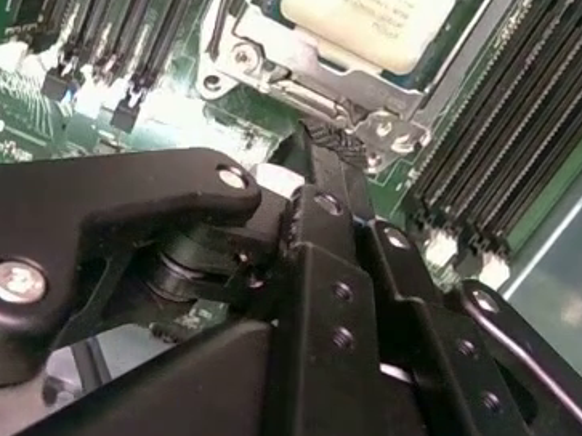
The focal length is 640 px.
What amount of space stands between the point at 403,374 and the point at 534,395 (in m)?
0.03

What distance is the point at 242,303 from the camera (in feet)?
0.38

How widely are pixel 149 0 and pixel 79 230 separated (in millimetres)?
115

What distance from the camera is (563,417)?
0.338 feet

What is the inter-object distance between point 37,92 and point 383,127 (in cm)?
10.6

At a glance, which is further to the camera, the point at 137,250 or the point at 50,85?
the point at 50,85

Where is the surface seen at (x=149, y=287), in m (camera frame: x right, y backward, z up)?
(-0.024, -0.108, -0.012)

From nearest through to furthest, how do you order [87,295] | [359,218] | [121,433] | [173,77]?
[121,433], [87,295], [359,218], [173,77]

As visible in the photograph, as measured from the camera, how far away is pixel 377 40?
0.18 m

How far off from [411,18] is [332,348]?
12.2 cm

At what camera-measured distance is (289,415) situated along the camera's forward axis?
0.07 meters

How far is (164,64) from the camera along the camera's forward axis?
187 mm

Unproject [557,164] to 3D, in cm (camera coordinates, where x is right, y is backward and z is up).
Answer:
(8.5, -20.4, 1.7)

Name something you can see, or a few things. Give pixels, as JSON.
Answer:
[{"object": "thin metal window-frame cpu cover", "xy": [319, 77]}]

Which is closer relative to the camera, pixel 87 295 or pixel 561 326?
pixel 87 295

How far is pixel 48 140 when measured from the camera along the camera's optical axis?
198 mm

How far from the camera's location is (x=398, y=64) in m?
0.18

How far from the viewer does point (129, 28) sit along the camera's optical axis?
0.589 feet
